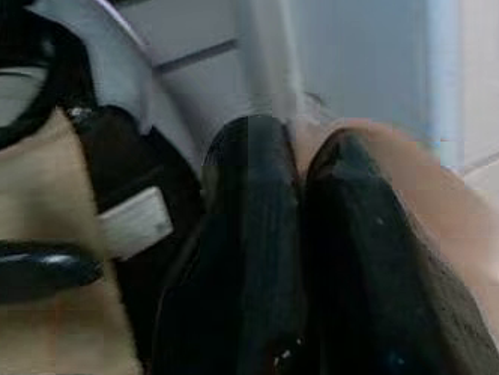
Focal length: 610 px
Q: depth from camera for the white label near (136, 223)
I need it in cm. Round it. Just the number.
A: 48
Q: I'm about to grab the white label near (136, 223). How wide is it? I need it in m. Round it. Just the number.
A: 0.05
